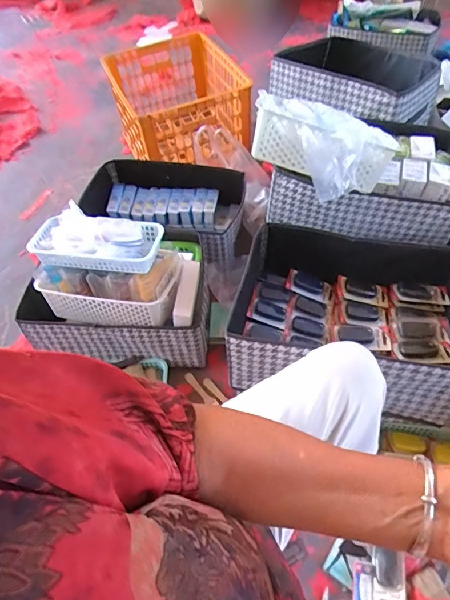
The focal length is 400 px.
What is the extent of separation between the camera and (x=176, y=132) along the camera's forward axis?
1.405 metres

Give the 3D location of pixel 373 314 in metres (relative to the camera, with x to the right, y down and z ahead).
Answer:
(0.306, 0.029, 0.834)

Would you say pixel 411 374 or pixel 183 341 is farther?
pixel 183 341

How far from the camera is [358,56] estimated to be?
132.5 centimetres

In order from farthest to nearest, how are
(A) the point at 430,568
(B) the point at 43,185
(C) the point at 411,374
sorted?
1. (B) the point at 43,185
2. (A) the point at 430,568
3. (C) the point at 411,374

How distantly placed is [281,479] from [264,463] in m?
0.016

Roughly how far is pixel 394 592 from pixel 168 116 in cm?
136.4

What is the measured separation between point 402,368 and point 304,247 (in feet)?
1.075

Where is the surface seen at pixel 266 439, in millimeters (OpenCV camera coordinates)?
(30, 102, 297)

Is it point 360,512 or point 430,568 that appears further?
point 430,568

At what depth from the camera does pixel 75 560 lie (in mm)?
162

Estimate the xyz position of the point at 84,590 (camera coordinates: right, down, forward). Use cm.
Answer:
(-5.5, 11.4, 15.9)

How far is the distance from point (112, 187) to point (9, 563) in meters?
1.200

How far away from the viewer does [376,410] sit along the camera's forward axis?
516 mm

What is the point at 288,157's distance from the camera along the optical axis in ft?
2.643

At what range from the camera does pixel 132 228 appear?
0.865m

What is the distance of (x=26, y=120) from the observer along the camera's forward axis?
186.5 cm

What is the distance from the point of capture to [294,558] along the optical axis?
2.563ft

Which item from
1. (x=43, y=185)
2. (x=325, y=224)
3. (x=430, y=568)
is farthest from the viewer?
(x=43, y=185)

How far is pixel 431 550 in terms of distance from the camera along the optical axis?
247 mm

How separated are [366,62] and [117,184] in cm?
90.6

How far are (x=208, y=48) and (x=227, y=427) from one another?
166.1 centimetres

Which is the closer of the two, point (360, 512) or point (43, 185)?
point (360, 512)
